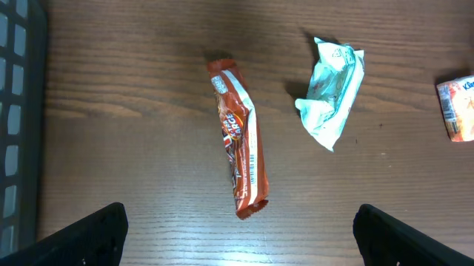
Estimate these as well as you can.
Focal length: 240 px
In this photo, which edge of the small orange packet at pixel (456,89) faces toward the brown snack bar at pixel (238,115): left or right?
left
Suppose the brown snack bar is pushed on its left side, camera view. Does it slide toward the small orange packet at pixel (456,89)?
yes
